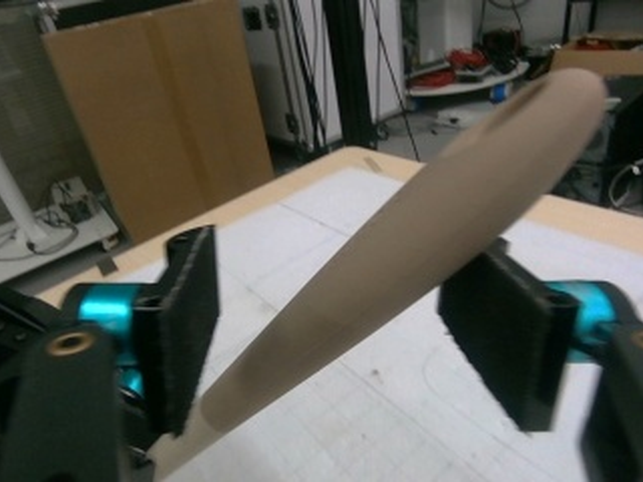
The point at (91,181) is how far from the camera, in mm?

2423 millimeters.

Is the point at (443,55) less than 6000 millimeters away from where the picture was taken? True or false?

True.

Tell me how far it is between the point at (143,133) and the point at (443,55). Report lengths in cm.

214.2 centimeters.

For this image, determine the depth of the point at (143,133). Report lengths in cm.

176.6 centimeters.

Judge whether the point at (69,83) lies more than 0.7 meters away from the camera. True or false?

True.

